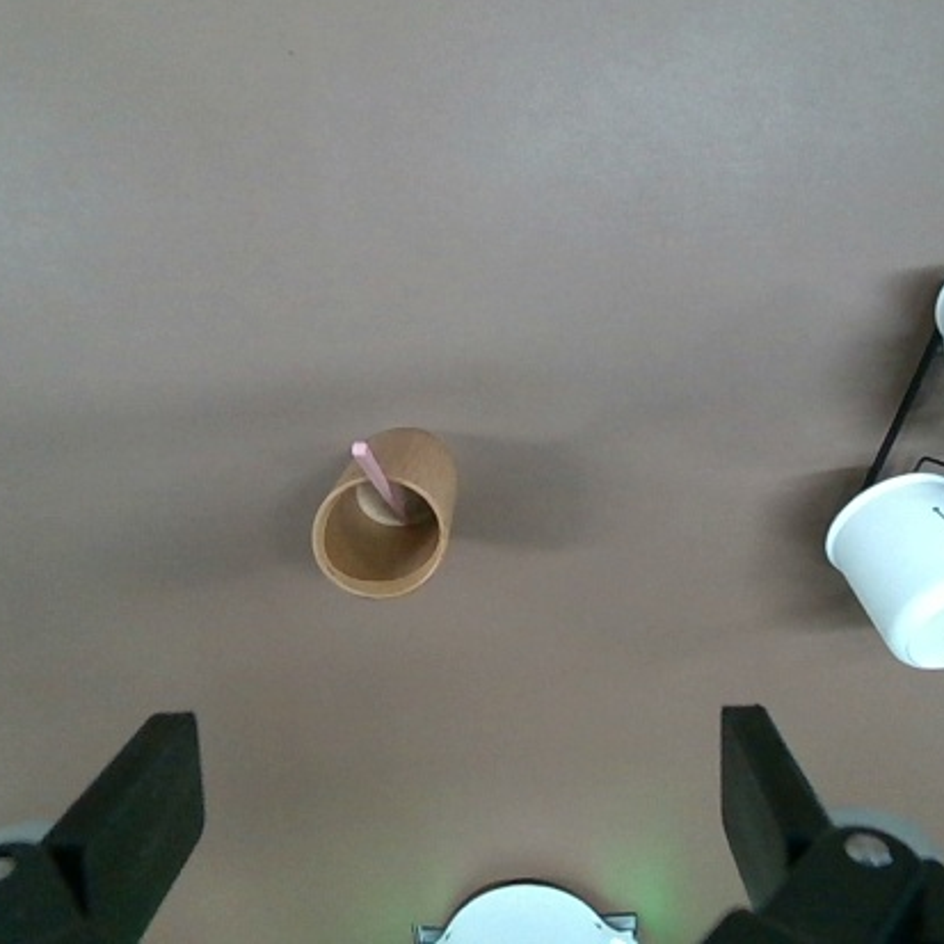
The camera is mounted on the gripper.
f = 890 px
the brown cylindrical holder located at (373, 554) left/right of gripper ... left
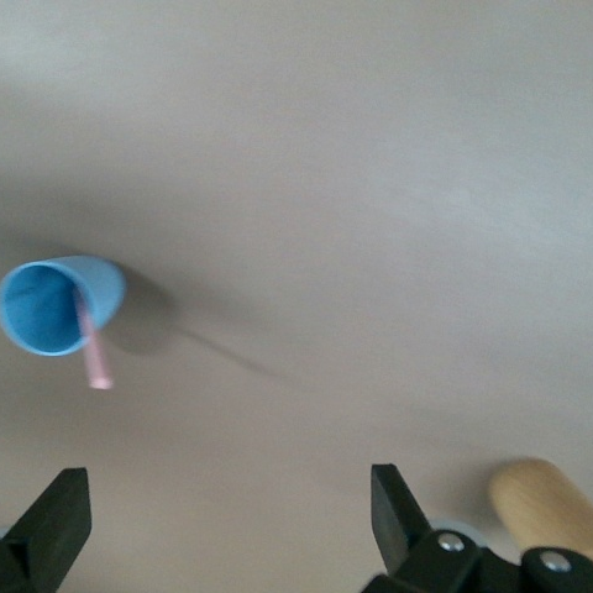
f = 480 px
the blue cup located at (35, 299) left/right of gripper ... left
